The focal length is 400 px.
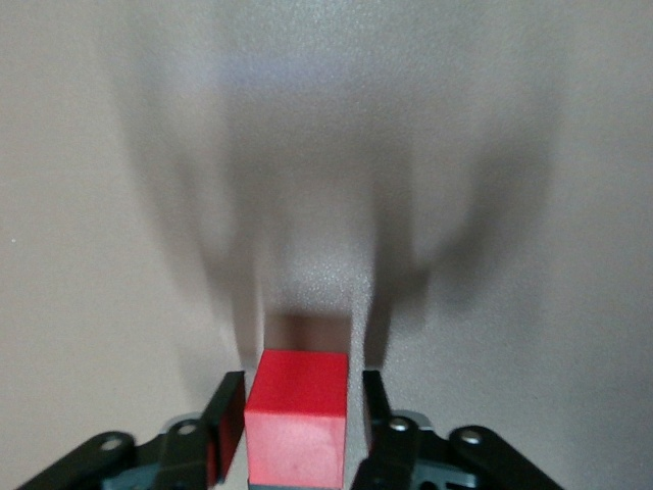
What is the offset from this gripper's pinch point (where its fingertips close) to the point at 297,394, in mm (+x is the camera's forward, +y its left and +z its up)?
(-30, 0, 9)

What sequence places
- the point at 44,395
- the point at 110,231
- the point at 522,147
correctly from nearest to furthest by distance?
1. the point at 522,147
2. the point at 110,231
3. the point at 44,395

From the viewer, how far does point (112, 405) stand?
18.2 centimetres

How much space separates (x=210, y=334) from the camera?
163mm

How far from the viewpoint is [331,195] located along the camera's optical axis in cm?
13.8

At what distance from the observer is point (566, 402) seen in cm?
16.5

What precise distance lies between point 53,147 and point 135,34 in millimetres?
51

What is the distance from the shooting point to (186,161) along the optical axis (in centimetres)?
13.7

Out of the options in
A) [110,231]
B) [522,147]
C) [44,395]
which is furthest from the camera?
[44,395]

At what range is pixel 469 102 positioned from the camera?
4.85 inches

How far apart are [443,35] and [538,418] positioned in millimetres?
157

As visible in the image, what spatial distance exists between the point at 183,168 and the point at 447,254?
9.9 cm

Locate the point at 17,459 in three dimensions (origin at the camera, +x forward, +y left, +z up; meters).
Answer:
(0.199, 0.157, -0.108)

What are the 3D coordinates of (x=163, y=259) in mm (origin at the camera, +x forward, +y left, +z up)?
(152, 64, -5)

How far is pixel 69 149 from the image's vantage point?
13.8 cm

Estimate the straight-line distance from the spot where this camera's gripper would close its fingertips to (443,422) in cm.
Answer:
6.4

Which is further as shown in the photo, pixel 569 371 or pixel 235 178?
pixel 569 371

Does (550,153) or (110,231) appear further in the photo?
(110,231)

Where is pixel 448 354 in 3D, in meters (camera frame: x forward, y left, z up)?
(0.159, -0.048, -0.044)

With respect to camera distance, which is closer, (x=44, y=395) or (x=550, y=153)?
(x=550, y=153)

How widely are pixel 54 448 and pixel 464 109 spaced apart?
24.0 cm

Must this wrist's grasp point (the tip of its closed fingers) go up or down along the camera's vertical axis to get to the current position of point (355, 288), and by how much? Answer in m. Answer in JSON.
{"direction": "up", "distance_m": 0.044}

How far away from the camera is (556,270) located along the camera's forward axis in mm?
142

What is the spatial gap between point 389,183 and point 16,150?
132mm

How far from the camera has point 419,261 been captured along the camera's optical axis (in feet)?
0.474

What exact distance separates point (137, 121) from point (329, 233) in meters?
0.075

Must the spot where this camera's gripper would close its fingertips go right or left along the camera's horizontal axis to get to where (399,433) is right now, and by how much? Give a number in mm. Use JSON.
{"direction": "right", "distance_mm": 31}
